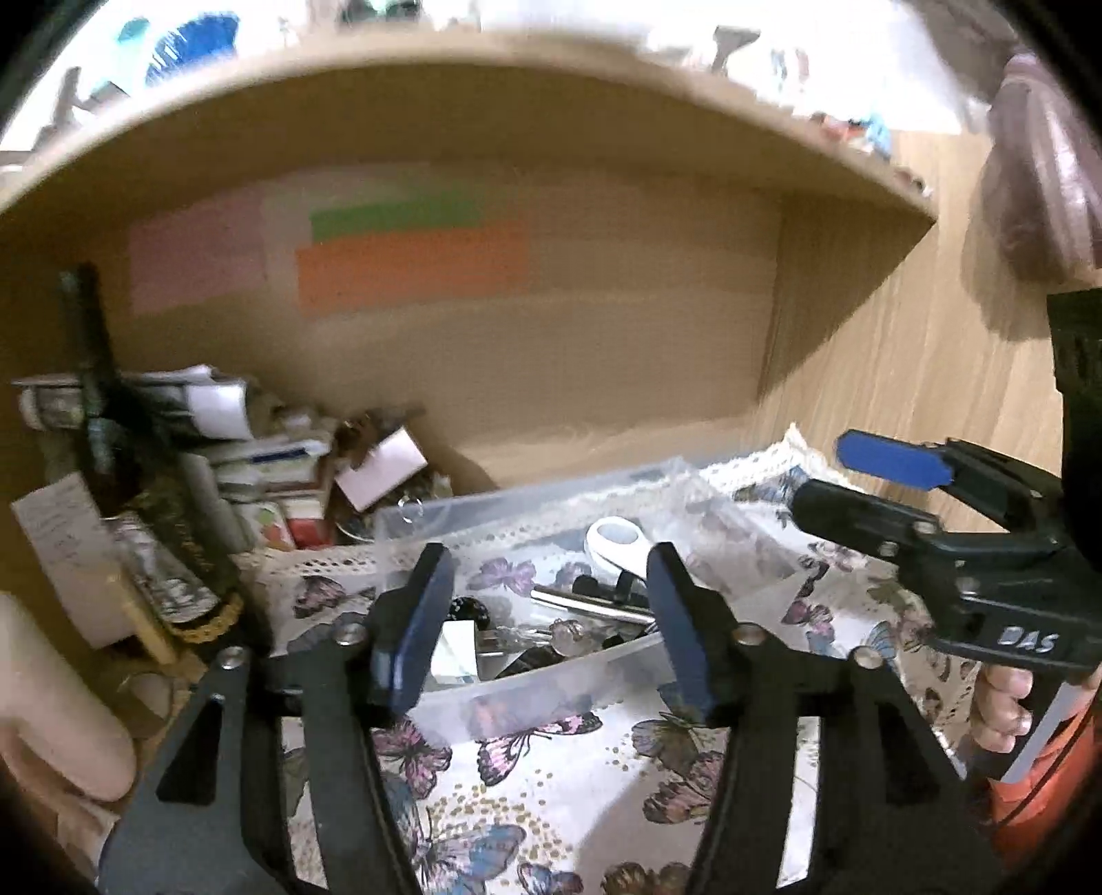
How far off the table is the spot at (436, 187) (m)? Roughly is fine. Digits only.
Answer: 0.28
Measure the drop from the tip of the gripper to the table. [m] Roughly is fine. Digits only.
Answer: 0.16
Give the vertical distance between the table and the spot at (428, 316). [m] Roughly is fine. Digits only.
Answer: 0.16
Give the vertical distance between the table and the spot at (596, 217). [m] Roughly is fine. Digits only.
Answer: 0.25
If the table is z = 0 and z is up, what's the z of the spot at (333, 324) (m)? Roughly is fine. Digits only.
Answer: 0.17
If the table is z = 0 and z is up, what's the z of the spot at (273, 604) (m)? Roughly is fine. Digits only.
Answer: 0.00
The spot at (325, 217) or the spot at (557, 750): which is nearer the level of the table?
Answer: spot at (557, 750)
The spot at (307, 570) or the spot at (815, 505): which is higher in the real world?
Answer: spot at (815, 505)
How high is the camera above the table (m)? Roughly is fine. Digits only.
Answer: 0.26
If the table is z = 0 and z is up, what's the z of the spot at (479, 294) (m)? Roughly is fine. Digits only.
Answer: 0.18
